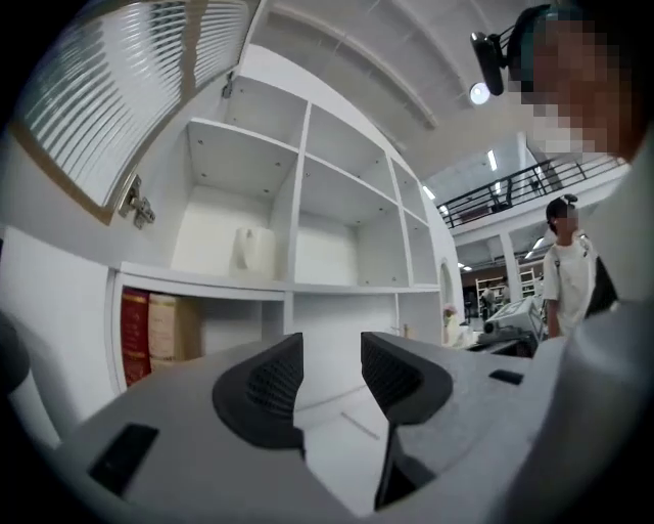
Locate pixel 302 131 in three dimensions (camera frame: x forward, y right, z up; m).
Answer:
(0.349, -0.071, 0.354)

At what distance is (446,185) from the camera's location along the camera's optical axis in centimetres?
412.3

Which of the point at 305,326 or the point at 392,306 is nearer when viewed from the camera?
the point at 305,326

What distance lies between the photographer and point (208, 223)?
386 millimetres

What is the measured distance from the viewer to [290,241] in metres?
0.271

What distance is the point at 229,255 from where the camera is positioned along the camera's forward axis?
40.8 centimetres

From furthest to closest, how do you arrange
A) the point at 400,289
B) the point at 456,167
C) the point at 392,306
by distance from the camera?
the point at 456,167 > the point at 392,306 > the point at 400,289

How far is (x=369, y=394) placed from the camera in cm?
55.9

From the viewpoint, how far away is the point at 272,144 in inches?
11.57

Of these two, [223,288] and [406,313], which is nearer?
[223,288]

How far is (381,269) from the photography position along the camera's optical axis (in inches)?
22.48

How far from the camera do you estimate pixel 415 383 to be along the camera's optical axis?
0.147 ft

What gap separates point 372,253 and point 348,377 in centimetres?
51.5

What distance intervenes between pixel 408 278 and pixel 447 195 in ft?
19.353

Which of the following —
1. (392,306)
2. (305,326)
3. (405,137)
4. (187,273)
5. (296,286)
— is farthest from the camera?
(405,137)

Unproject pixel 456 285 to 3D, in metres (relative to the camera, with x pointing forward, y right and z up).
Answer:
(1.587, 1.584, -0.309)

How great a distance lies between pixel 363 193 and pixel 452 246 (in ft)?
7.073

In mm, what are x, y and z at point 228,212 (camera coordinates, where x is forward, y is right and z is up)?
(424, -316, 151)

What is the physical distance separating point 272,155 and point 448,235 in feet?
7.659

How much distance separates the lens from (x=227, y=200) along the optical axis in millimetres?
426

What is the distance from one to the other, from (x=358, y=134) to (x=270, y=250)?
2.030 ft

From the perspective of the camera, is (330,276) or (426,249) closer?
(330,276)

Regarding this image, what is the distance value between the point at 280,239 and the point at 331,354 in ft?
1.476
